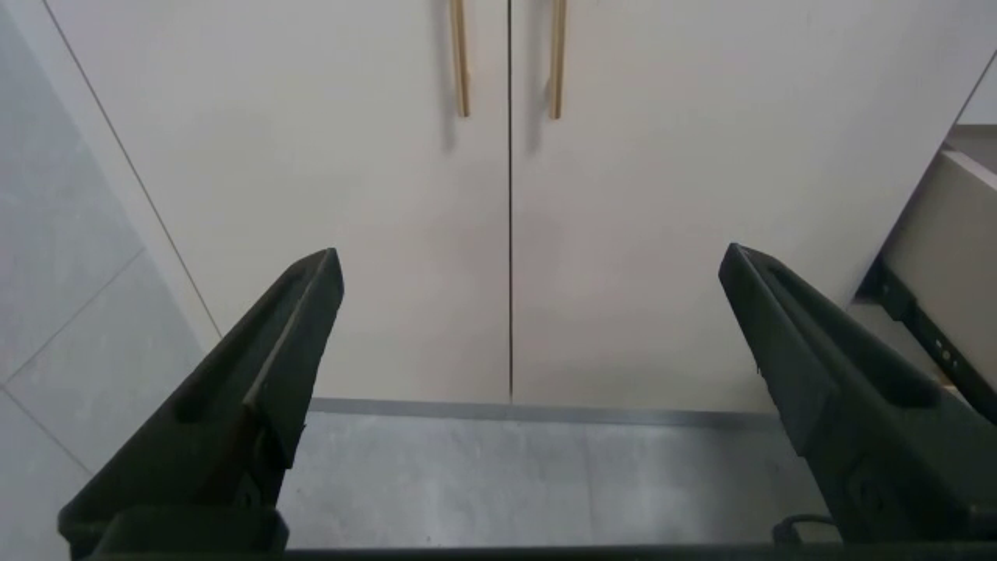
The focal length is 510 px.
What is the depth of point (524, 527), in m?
0.79
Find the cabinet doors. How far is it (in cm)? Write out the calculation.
Position in the image: (655, 187)
Edges: (513, 206), (904, 206)
Size in the image = 904 - 513 = 391 px
Real size ≈ 41.5 cm
Depth = focal length · real size / size in the image = 510 · 41.5 / 391 = 54.1 cm
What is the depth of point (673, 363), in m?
0.72
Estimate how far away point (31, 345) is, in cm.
49.2
